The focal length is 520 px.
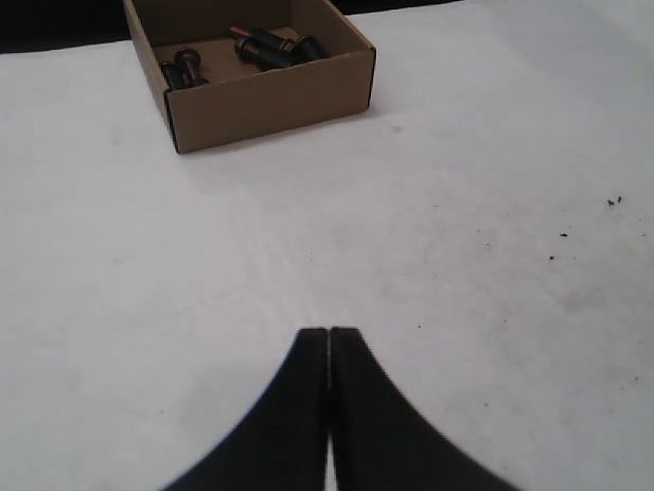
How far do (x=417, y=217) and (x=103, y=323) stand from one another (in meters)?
0.186

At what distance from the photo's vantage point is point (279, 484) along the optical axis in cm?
6.4

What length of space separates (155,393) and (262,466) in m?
0.190

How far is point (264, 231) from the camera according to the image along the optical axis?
1.016 feet

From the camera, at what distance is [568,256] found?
0.308 metres

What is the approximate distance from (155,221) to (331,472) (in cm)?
17.4

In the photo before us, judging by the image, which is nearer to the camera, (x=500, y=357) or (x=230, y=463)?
(x=230, y=463)

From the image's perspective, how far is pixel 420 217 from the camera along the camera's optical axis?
12.71 inches

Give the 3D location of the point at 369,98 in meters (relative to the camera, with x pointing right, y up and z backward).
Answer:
(0.031, 0.110, -0.385)

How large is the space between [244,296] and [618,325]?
0.643 ft

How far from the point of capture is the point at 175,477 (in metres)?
0.218

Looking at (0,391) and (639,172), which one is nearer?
(0,391)

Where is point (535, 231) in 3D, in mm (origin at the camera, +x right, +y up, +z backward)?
(126, 9, -320)

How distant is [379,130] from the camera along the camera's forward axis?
0.380 metres

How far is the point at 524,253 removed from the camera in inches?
12.09

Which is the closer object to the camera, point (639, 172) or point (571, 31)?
point (639, 172)

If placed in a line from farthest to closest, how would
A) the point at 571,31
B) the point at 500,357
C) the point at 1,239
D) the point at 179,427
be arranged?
the point at 571,31
the point at 1,239
the point at 500,357
the point at 179,427

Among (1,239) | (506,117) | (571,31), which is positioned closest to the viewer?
(1,239)

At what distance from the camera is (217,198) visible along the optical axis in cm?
32.6

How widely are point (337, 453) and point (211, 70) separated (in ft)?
1.231

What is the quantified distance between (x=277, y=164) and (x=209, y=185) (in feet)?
0.155

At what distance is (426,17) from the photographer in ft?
1.653

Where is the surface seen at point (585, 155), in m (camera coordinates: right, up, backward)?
(0.182, 0.064, -0.372)
